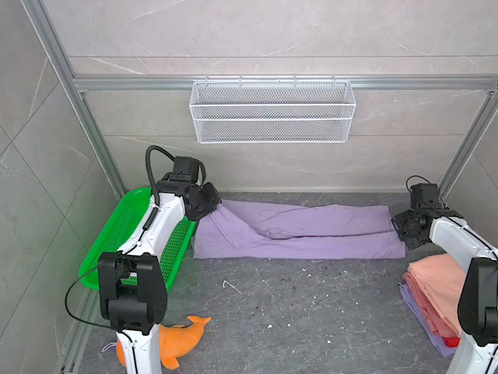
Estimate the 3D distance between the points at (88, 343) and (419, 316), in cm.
88.7
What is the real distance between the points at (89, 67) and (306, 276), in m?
0.843
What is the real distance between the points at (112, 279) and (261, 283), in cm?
51.9
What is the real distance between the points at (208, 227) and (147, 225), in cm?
41.3
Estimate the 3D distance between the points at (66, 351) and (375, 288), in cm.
88.1
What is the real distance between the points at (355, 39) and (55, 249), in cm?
94.6
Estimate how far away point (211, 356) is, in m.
0.864
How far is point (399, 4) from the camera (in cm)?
79.9
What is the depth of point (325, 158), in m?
1.151
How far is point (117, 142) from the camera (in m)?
1.109
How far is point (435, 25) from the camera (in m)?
0.843
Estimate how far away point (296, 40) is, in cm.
85.8
